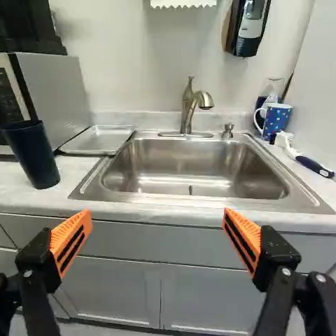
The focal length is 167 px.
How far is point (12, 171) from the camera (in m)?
0.540
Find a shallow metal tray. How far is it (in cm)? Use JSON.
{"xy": [97, 140], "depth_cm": 76.3}
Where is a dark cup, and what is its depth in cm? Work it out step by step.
Position in the image: (32, 153)
Opposite edges: (20, 122), (44, 188)
Size in pixels = √((44 - 20)² + (188 - 122)²) = 70 px
Physical size ≈ 17.9 cm
Depth = focal length · physical size / size in pixels = 167 · 17.9 / 70 = 42.7 cm
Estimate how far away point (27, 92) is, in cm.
47.2
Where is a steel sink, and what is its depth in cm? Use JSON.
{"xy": [194, 168], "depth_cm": 81.9}
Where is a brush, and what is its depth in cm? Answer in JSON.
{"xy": [306, 160], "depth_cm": 54.0}
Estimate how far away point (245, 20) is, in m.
0.576
